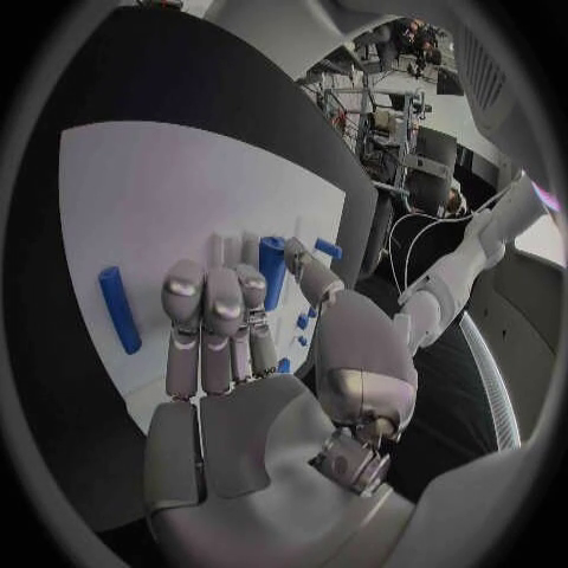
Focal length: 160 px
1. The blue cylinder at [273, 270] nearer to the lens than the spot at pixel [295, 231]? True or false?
true
